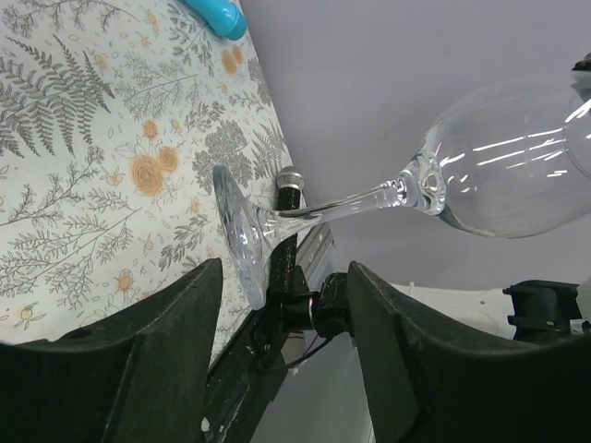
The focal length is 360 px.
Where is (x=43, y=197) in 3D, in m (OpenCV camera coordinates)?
(-0.202, -0.023, 0.296)

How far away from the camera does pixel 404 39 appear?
0.62 metres

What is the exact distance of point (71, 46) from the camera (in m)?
0.34

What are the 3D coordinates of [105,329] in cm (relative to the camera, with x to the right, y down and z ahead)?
(-4.0, 2.3, 7.8)

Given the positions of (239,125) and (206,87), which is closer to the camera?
(206,87)

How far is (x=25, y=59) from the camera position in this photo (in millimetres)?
299

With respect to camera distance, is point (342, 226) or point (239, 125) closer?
point (239, 125)

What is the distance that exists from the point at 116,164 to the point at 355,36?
490mm

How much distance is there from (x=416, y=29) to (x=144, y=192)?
1.711 feet

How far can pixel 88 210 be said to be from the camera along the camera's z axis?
32.9 cm

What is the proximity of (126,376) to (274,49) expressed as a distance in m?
0.73

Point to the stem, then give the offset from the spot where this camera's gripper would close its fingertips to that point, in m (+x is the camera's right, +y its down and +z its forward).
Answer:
(355, 203), offset (0.033, -0.028, 0.021)

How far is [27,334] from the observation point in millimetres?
270

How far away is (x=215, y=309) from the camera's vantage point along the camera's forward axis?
13.5 cm

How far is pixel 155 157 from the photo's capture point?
0.41 meters

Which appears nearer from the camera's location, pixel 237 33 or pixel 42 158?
pixel 42 158

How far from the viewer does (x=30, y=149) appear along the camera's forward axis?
0.958 feet

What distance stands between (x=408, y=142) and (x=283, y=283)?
0.37 meters
